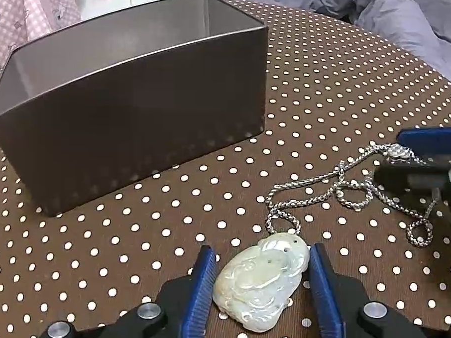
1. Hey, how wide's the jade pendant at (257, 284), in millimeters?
27 millimeters or so.
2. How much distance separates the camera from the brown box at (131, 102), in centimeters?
Its depth is about 12.4 centimeters.
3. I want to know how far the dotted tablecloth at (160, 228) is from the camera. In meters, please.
The camera is 0.137 meters from the dotted tablecloth at (160, 228).
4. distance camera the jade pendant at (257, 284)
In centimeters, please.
Approximately 10.9 centimeters.
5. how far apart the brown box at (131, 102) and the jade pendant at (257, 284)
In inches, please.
Just about 3.7 inches.
